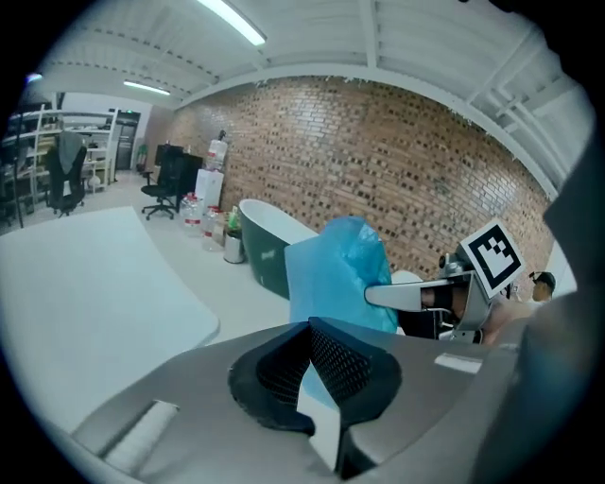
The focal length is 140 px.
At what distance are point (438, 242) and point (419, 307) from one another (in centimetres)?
151.4

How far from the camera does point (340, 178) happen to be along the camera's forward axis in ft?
4.386

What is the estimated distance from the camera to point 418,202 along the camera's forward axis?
43.60 inches

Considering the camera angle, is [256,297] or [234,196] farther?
[234,196]

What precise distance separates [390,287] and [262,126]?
7.210 ft

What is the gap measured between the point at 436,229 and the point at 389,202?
1.744 feet

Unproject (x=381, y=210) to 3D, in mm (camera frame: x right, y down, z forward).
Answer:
(724, -329, 1259)

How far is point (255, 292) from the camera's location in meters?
1.155

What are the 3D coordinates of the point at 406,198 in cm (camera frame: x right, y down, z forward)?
(93.8, -42.8, 114.7)

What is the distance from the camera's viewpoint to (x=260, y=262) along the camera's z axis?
45.04 inches

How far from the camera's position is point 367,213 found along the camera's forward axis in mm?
1318

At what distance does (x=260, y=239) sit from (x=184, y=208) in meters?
1.334

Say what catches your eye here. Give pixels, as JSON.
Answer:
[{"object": "bag", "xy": [334, 268]}]

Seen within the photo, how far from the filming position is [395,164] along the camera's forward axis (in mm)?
1113

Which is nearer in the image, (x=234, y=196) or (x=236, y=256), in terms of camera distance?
(x=236, y=256)

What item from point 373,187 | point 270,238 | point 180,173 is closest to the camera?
point 270,238

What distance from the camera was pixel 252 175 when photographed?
1.717m

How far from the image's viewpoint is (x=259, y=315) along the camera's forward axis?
0.960 m
